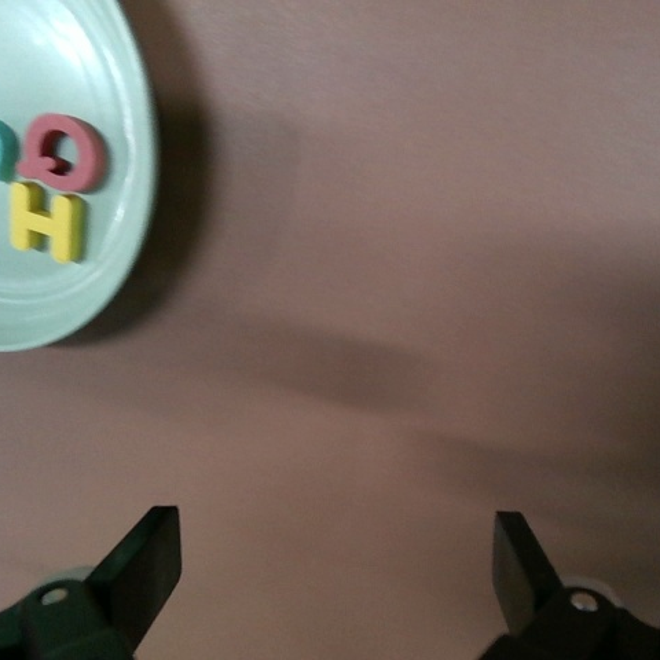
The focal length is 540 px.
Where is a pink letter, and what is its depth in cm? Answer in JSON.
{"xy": [41, 165], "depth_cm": 22.9}
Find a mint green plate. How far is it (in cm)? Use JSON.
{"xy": [24, 58], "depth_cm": 22.3}
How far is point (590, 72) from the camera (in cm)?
19.4
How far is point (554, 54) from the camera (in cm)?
19.4
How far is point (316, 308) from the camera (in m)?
0.242
